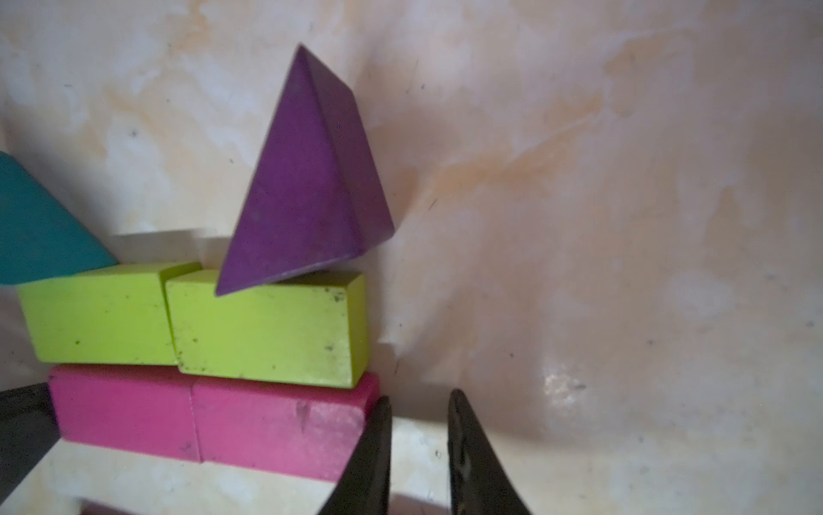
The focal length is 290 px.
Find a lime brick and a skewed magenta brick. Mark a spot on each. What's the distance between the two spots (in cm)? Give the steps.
Lime brick: at (98, 313), depth ≈ 9.5 cm
Skewed magenta brick: at (289, 430), depth ≈ 9.0 cm
Offset in the image plane ≈ 7.3 cm
Depth offset = 9.5 - 9.0 = 0.5 cm
Straight-line distance = √(offset in the image plane² + depth offset²) = √(7.3² + 0.5²) = 7.3 cm
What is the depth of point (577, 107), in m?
0.077
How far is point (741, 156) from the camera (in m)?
0.073
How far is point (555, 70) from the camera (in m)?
0.076
